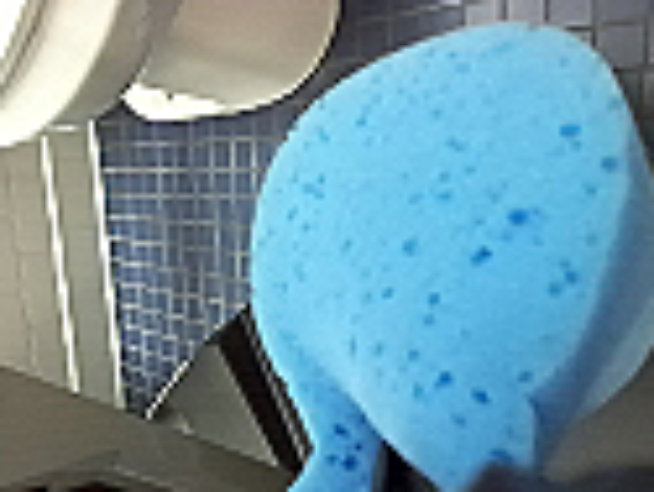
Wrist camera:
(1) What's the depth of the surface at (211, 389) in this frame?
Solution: 55.1 centimeters
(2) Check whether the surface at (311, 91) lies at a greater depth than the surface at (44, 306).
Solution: No
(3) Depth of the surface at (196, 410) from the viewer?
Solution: 57.2 centimeters
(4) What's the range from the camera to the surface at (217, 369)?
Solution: 54.3 centimeters
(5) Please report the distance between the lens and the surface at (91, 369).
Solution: 113.8 centimeters
